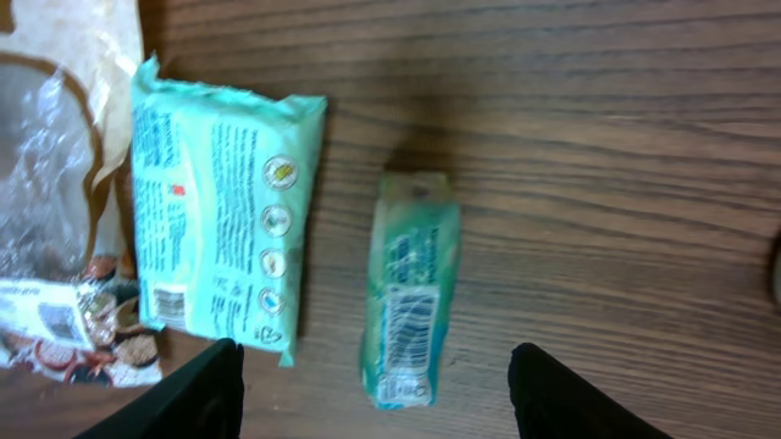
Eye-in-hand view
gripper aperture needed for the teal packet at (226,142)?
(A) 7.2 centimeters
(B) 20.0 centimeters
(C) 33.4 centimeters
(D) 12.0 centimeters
A
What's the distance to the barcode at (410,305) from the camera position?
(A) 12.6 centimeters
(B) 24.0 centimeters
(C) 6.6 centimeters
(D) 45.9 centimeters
A
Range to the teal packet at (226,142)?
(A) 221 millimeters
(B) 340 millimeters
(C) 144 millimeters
C
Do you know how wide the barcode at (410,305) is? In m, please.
0.015 meters.
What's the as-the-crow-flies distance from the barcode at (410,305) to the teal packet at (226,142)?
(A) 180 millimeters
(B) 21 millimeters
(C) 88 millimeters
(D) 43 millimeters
C
